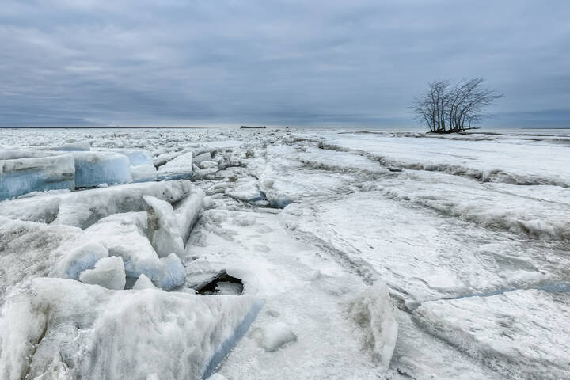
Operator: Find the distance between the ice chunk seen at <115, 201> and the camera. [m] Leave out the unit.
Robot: 3.00
